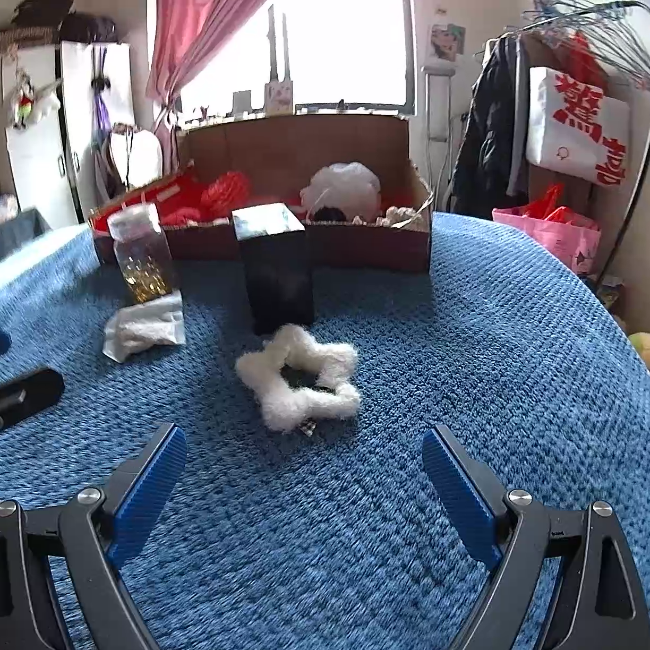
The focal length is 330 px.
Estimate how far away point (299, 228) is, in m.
0.184
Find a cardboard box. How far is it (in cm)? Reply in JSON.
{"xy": [279, 152], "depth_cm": 45.6}
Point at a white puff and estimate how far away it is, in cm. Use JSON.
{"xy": [285, 406], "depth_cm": 14.6}
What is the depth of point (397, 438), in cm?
14.3
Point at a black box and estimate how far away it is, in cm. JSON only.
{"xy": [271, 236], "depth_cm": 17.9}
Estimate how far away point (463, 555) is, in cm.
9.4
